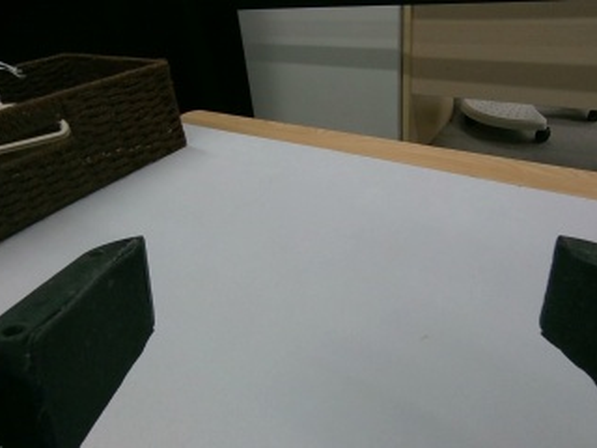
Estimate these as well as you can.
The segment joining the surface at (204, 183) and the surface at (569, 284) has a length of 444 mm.
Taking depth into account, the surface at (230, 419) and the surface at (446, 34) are 1434 mm apart.
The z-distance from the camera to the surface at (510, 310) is 278 mm.
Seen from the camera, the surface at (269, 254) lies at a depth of 363 mm.
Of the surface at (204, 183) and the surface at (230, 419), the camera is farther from the surface at (204, 183).
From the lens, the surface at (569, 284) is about 80 mm away.
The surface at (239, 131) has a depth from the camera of 665 mm.
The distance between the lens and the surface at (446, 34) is 1337 mm.
